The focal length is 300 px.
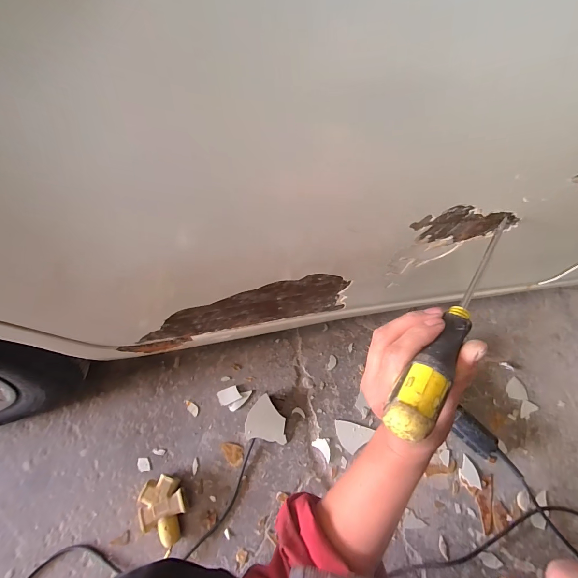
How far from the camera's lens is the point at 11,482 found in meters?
0.625

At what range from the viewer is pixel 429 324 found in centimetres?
22.9

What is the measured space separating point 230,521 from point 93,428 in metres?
0.365

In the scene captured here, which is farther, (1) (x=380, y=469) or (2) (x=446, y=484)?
(2) (x=446, y=484)

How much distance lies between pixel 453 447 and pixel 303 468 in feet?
1.097

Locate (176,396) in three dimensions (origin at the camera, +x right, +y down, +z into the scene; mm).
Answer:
(-268, 255, 725)

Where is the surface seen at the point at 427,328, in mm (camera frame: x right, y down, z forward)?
(103, 29, 226)

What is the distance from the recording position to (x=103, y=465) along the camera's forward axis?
0.645 m

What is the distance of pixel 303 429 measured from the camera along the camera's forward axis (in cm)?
68.6

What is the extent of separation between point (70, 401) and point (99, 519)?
0.258 metres

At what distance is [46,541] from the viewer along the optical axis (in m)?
0.577

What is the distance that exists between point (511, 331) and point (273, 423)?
67.4 centimetres

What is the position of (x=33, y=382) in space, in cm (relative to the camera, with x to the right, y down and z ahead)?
(-41.5, 15.1, 49.6)

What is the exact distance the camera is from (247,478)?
64.0 centimetres

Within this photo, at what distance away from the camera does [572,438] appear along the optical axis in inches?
27.09

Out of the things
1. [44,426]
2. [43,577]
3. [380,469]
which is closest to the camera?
[380,469]

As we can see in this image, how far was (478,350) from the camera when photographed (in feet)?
0.709

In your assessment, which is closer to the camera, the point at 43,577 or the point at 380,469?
the point at 380,469

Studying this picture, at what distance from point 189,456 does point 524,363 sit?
84.2cm

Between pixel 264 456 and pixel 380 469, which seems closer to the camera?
pixel 380 469

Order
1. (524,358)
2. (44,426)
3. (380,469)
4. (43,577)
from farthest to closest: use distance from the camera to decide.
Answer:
(524,358) → (44,426) → (43,577) → (380,469)

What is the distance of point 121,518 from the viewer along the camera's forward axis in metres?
0.606

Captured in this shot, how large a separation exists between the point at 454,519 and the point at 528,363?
421 mm
